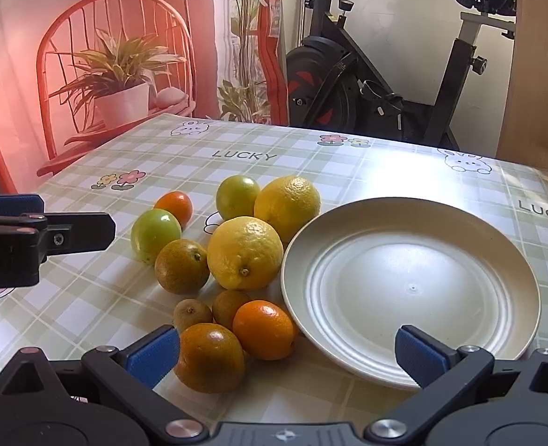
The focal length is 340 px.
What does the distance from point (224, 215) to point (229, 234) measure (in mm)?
86

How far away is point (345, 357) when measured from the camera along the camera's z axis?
182 mm

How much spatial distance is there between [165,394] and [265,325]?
7.8 cm

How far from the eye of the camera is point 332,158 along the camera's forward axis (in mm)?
449

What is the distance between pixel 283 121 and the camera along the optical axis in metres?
1.327

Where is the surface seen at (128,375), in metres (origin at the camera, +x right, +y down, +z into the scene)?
(-0.035, 0.035, 0.072)

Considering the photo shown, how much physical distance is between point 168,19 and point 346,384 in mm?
861

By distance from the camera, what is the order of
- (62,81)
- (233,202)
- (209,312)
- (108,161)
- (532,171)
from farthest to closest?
(62,81)
(108,161)
(532,171)
(233,202)
(209,312)

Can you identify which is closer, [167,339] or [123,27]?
[167,339]

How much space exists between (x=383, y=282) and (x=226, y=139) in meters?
0.372

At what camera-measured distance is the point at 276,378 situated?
19.7cm

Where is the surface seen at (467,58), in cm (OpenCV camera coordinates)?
(52.8, -46.4, 77.9)

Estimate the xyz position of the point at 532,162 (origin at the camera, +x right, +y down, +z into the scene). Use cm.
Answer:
(47.2, -11.9, 50.5)

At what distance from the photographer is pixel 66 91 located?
2.041ft

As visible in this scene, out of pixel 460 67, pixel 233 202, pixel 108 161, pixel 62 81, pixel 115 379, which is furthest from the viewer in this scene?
pixel 460 67

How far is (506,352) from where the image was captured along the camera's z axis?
0.168 meters

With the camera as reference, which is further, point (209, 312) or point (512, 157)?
point (512, 157)

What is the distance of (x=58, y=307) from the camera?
0.259 metres

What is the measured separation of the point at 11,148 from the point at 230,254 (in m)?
0.644

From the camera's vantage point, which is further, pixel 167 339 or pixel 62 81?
pixel 62 81

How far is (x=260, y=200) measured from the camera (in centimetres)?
29.6

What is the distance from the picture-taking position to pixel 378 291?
0.245 m

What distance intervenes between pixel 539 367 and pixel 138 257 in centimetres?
28.5
